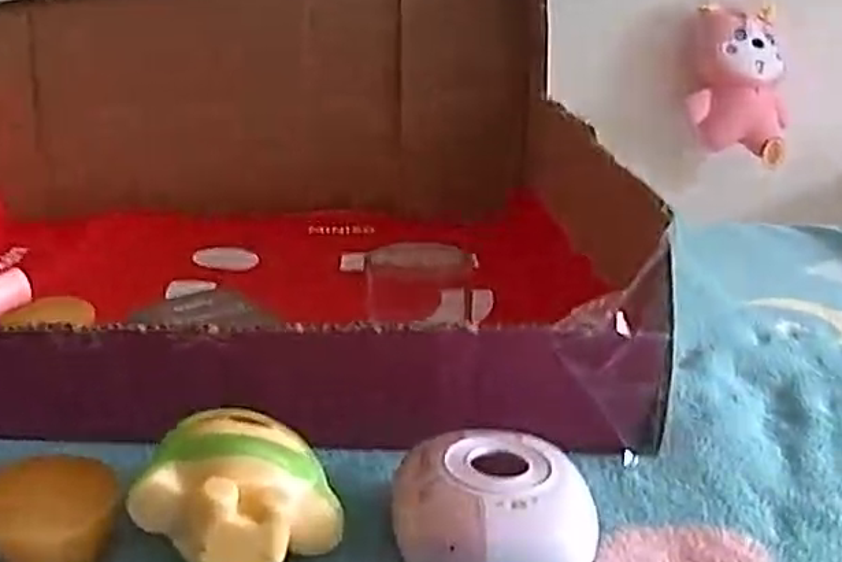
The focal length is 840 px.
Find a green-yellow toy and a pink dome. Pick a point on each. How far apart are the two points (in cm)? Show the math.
Green-yellow toy: at (240, 499), depth ~ 16.9 cm
Pink dome: at (496, 513), depth ~ 17.3 cm
Offset in the image plane ~ 5.3 cm
Depth offset = 17.3 - 16.9 = 0.4 cm
Distance = sqrt(offset in the image plane**2 + depth offset**2) = sqrt(5.3**2 + 0.4**2) = 5.3 cm
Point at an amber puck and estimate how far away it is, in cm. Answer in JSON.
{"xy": [48, 520], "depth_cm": 17.8}
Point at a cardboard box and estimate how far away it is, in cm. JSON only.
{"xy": [151, 383], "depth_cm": 22.0}
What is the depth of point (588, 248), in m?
0.30
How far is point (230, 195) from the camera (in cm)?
45.6
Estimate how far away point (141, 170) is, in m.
0.45
